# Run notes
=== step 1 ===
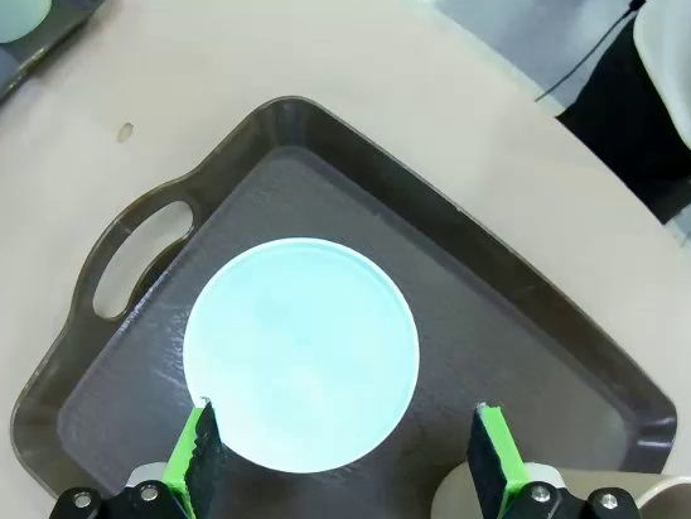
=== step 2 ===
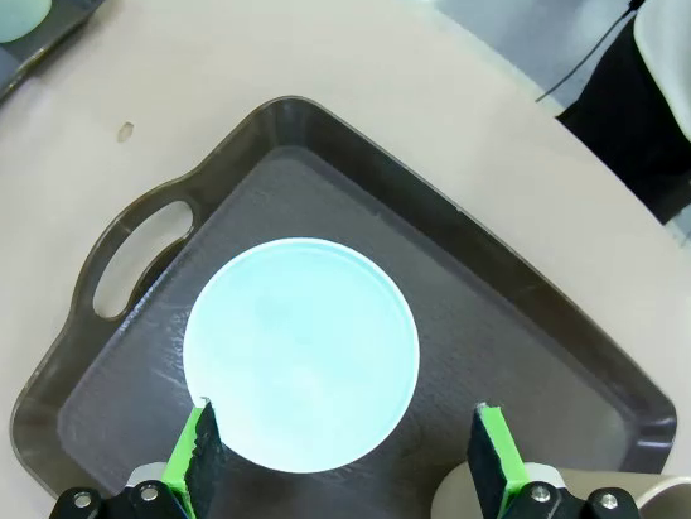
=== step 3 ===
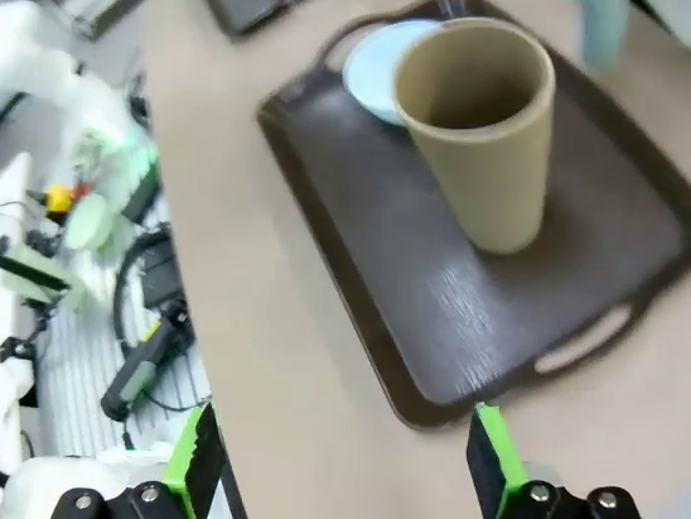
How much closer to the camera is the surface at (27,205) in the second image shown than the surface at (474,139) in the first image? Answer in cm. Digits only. 6.7
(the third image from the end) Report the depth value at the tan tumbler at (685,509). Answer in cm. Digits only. 13.0
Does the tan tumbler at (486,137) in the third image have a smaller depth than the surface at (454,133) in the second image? Yep
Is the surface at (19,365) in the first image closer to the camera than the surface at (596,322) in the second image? Yep
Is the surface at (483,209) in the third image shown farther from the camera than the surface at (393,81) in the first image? Nope
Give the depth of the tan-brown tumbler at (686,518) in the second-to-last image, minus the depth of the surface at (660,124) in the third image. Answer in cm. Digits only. -19.5
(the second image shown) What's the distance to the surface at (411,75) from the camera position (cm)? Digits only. 32.9
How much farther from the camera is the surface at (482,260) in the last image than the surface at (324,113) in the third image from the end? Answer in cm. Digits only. 7.0
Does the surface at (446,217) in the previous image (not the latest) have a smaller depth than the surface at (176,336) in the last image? Yep
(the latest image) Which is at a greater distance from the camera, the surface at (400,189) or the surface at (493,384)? surface at (400,189)
